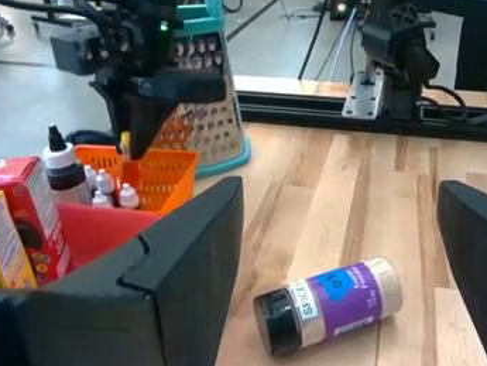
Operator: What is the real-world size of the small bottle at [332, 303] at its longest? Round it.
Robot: 0.12 m
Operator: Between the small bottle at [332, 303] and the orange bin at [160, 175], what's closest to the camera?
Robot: the small bottle
